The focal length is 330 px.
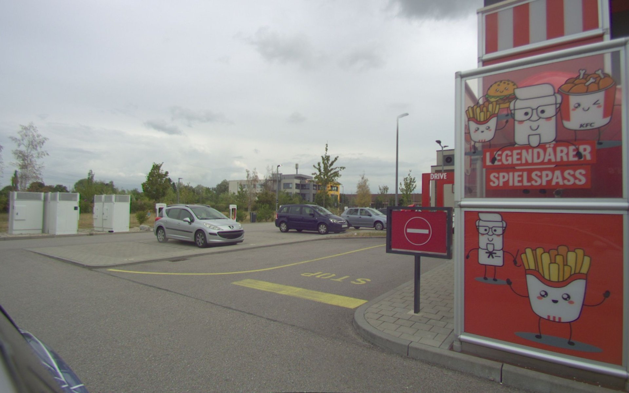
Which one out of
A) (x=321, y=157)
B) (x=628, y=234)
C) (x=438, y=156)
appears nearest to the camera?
(x=628, y=234)

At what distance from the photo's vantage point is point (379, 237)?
15.6 meters

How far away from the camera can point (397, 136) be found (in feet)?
53.9

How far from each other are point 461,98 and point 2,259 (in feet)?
38.8

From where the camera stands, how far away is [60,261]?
864 centimetres

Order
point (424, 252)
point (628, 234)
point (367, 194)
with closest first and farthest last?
point (628, 234) < point (424, 252) < point (367, 194)

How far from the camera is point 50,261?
344 inches

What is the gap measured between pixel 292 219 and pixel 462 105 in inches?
626

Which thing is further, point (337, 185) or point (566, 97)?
point (337, 185)

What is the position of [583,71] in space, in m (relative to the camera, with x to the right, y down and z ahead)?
(2.17, -0.96, 2.59)

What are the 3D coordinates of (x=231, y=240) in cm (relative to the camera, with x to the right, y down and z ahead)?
(-277, 156, 1160)

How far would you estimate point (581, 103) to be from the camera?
2583mm

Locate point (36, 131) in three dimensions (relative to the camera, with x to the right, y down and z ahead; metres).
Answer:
(-27.38, -6.23, 32.77)

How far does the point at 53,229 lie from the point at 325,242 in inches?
590

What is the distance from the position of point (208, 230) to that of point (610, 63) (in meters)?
10.9

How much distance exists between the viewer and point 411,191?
32.2 meters

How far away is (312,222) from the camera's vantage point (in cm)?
1781

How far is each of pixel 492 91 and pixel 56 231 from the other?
70.1 feet

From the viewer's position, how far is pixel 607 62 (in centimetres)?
250

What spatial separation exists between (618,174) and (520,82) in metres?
1.03

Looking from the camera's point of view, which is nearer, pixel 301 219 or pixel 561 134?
pixel 561 134

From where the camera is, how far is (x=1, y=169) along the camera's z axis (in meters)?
32.4

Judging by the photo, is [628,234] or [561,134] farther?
[561,134]
